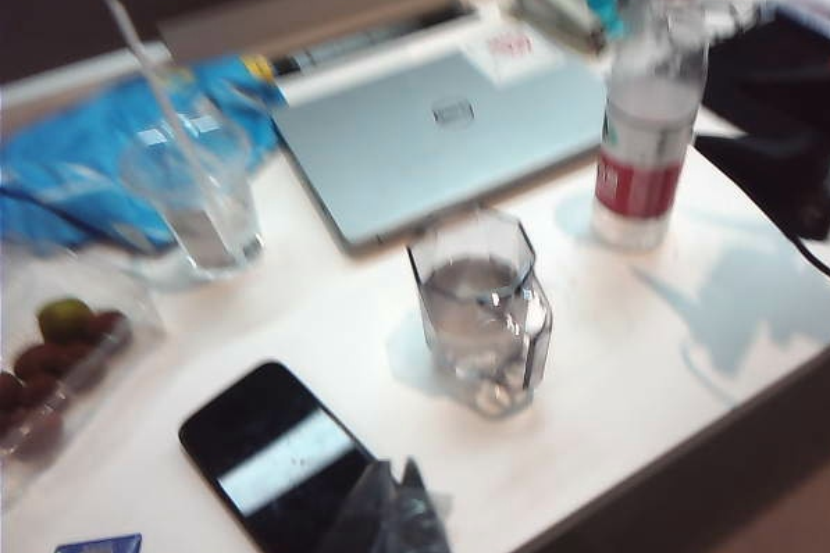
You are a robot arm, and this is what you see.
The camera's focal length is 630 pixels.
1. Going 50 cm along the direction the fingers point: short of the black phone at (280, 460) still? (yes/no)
no
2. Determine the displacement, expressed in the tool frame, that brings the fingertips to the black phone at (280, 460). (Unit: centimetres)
10.6 cm to the left, 24.5 cm down, 21.9 cm forward
